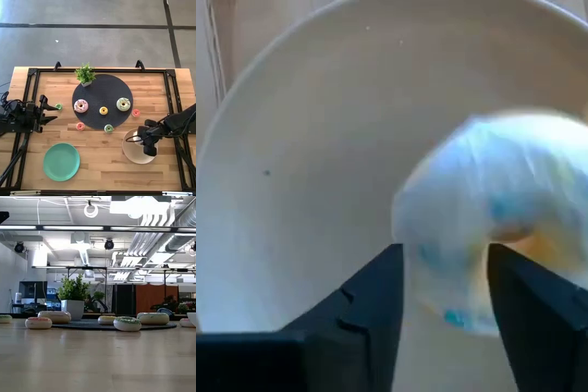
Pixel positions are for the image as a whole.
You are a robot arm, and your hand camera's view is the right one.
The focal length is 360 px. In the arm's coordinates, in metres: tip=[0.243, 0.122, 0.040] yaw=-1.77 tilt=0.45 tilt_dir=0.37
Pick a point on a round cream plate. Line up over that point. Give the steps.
Round cream plate: pixel (281, 163)
Where the gripper would land: (451, 258)
Gap right in the picture: about -0.080 m
Gap up in the picture: about 0.035 m
Picture right, in the arm's axes = (cos(yaw), sin(yaw)) = (cos(-1.77), sin(-1.77)) = (-0.198, -0.980)
Picture up, in the arm's axes = (-sin(yaw), cos(yaw)) = (0.980, -0.198)
Move = gap right * picture right + gap up * picture up = -0.080 * (-0.198, -0.980) + 0.035 * (0.980, -0.198) = (0.050, 0.071) m
Target = tip + move = (0.243, 0.122) + (0.050, 0.071) = (0.293, 0.193) m
Distance to move = sqrt(0.050^2 + 0.071^2) = 0.087 m
Lined up before moving (within 0.02 m)? 0.087 >= 0.02, so no
